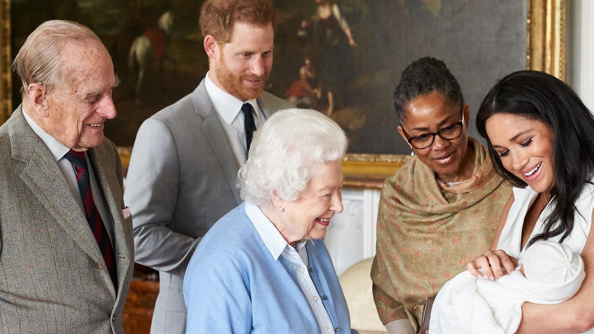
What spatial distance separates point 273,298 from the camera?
6.95ft

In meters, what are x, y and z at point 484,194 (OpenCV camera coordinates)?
(0.88, 0.13, 2.89)

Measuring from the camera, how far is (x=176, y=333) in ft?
9.59

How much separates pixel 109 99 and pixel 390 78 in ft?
8.64

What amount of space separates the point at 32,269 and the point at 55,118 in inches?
20.7

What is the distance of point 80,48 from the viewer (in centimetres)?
215

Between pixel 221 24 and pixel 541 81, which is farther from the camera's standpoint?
pixel 221 24

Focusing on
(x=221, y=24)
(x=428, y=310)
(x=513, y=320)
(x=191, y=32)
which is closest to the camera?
(x=513, y=320)

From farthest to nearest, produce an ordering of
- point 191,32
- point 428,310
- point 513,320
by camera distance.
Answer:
1. point 191,32
2. point 428,310
3. point 513,320

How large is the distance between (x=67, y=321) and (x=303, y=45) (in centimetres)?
310

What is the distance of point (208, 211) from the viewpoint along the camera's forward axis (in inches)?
118

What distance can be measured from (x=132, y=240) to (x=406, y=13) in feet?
8.91

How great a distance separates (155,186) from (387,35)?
7.49 ft

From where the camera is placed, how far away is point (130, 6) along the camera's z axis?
5.30 meters

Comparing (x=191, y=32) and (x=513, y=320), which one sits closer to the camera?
(x=513, y=320)

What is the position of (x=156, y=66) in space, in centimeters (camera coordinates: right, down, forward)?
(-121, -87, 526)

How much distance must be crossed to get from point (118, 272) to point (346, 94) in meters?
2.70

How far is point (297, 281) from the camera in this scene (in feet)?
7.62

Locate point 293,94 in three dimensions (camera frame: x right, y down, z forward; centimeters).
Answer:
(-3, -57, 480)

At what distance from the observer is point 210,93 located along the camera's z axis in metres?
3.26

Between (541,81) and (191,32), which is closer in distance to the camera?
(541,81)

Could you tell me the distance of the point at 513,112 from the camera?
7.41 feet

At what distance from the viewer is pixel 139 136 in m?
3.02
